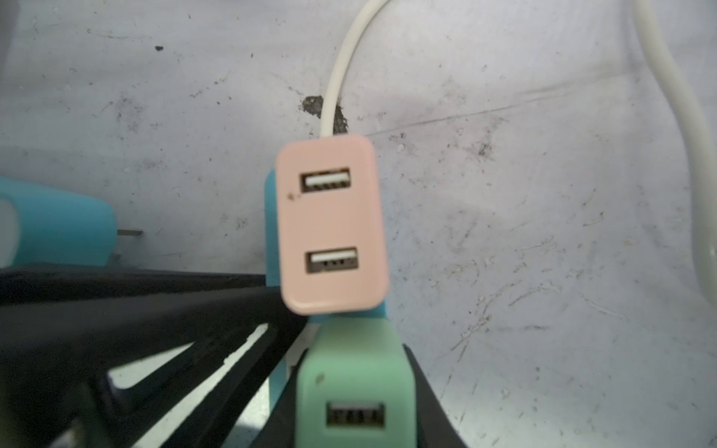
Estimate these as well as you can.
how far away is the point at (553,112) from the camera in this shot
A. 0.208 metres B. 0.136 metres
B.
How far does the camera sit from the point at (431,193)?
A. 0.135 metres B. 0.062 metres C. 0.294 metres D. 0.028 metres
A.
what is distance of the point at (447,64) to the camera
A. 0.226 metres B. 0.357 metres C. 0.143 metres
C.
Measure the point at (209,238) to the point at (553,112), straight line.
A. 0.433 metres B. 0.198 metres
B.
